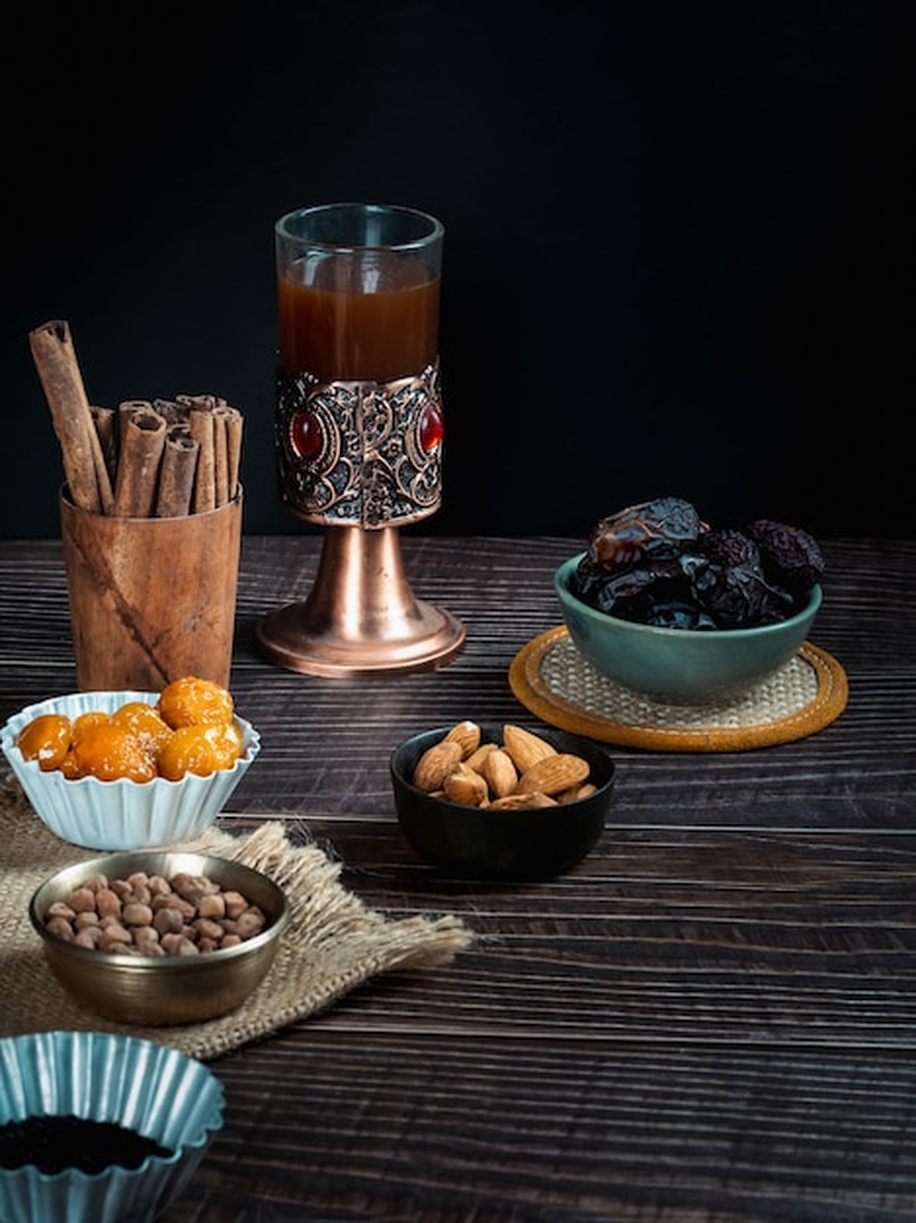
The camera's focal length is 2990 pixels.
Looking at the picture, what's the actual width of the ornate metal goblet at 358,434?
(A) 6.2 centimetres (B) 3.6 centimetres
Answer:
(A)
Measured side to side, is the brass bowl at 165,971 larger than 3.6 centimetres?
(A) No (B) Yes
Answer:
(B)
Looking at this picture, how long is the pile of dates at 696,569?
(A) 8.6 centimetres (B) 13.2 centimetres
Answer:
(A)
